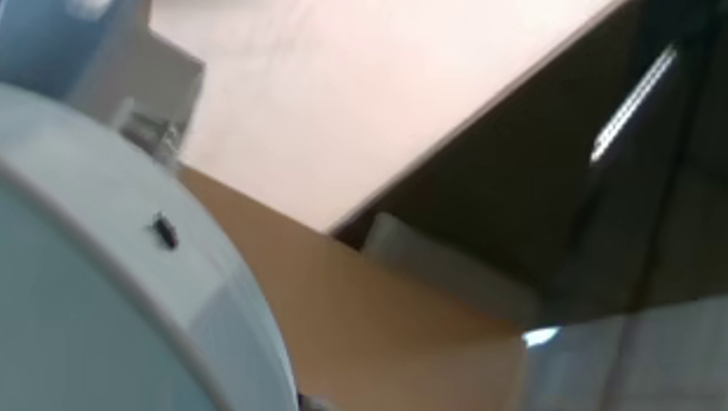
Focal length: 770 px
Comparing the point at x=327, y=200 with the point at x=252, y=36, the object at greater depth is the point at x=327, y=200.
From the viewpoint of this photo, the point at x=318, y=297 is 125 cm away.
Relative to the camera, the point at x=313, y=214 sits at a depth of 126 cm.
As the crow flies, the point at x=313, y=214 to the point at x=252, y=36 is 49 cm.
